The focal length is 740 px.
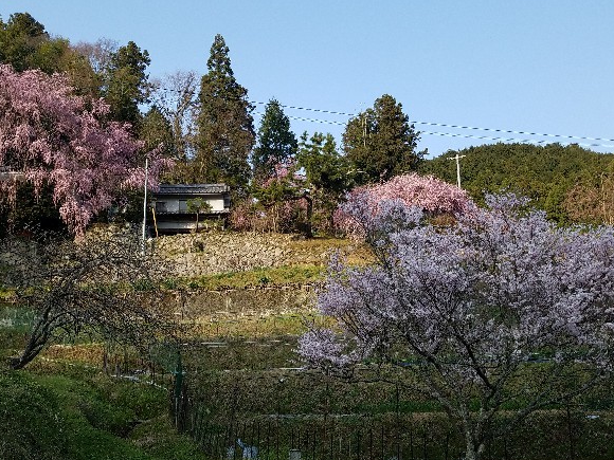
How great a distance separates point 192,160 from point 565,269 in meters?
36.9

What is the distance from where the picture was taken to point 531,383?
15.3 m

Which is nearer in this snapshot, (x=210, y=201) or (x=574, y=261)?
(x=574, y=261)

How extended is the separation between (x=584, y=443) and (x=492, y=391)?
372 centimetres

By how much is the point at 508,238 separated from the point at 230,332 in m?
12.4

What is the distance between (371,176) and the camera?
42.2 m

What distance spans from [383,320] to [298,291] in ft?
50.8

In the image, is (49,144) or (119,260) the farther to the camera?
(49,144)

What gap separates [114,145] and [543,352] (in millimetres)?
27072

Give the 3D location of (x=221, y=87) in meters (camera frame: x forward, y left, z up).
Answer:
(46.51, 5.40, 9.05)

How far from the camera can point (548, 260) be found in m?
10.1

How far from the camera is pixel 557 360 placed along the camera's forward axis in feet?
33.1

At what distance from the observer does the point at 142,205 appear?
35552 mm

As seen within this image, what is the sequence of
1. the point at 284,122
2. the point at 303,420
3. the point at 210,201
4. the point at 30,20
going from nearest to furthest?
1. the point at 303,420
2. the point at 210,201
3. the point at 30,20
4. the point at 284,122

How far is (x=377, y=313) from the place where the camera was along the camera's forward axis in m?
10.1

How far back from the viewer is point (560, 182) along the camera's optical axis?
5065 centimetres

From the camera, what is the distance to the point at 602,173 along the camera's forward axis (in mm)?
47040

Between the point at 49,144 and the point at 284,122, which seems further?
the point at 284,122

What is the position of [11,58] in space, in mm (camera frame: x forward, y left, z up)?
(34953, 14131, 8191)

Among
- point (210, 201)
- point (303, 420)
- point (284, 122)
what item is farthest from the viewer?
point (284, 122)

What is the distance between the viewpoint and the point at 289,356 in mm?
18194

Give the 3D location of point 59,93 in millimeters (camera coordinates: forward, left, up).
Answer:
(32619, 11000, 6077)

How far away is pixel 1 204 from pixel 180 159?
14584 millimetres
